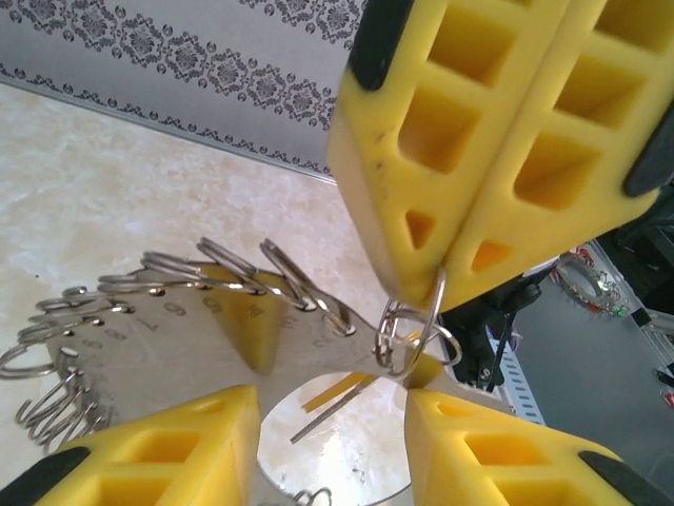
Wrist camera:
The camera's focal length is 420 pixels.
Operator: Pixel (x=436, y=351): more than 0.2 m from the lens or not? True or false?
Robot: true
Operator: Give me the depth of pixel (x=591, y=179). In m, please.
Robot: about 0.06 m
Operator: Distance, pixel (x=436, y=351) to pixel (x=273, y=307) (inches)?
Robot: about 19 in
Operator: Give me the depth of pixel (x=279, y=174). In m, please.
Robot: about 0.62 m
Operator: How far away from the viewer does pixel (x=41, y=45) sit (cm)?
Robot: about 56 cm
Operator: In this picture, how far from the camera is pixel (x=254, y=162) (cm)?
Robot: about 62 cm
